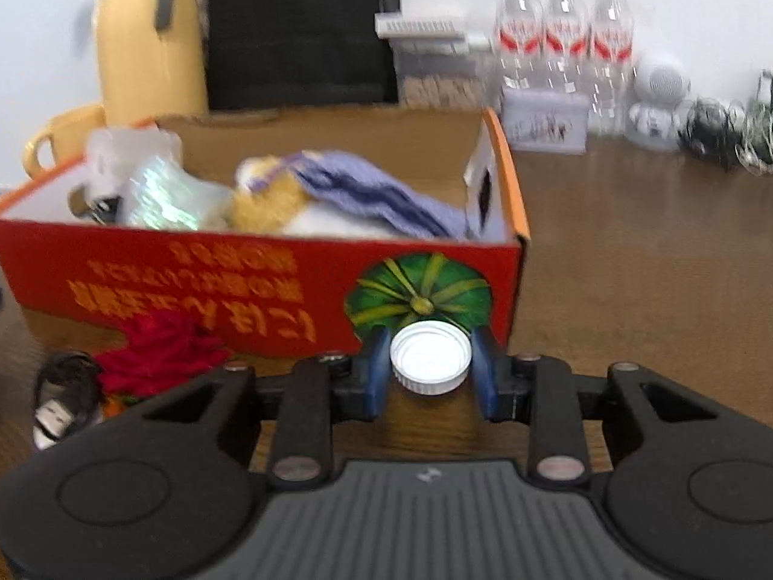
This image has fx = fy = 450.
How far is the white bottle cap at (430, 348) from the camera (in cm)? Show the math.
Real size ≈ 2.3 cm
Edges: (430, 320), (430, 396)
Apparent size = 396 - 320 = 76 px
Distance from the camera = focal length · real size / apparent size = 450 · 2.3 / 76 = 13.6 cm
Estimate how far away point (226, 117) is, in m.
0.375
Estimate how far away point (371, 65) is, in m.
0.513
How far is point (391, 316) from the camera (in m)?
0.179
